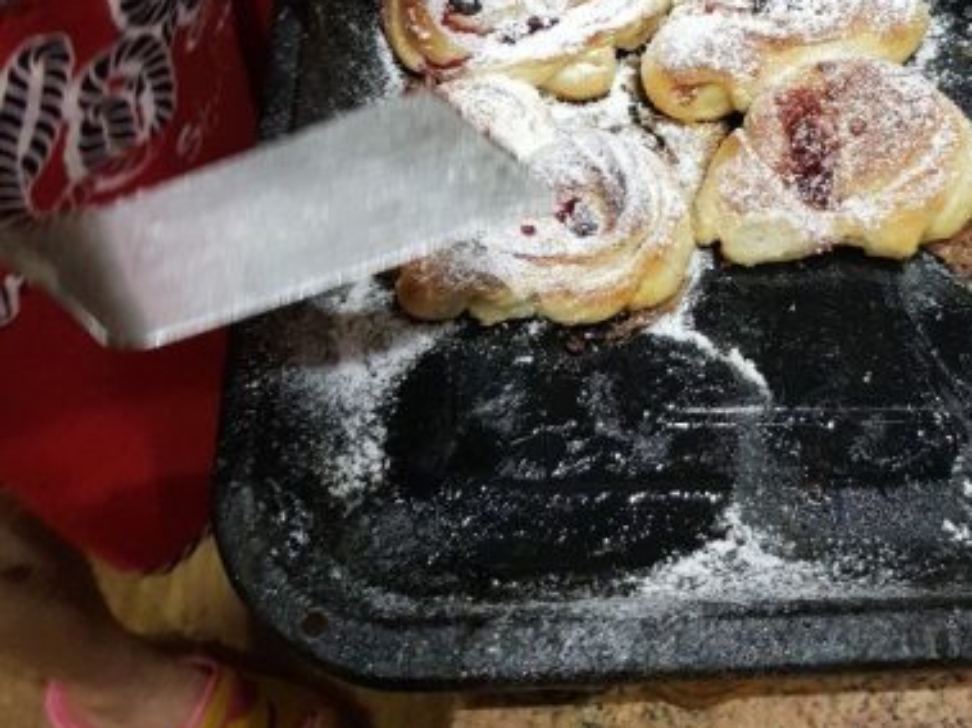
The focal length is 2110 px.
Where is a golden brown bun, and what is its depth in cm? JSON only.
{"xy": [575, 234], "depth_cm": 73.4}
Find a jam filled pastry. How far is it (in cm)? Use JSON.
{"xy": [529, 3], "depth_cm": 79.5}
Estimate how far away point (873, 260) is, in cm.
75.9
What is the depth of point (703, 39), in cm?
78.7
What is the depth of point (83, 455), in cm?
79.4
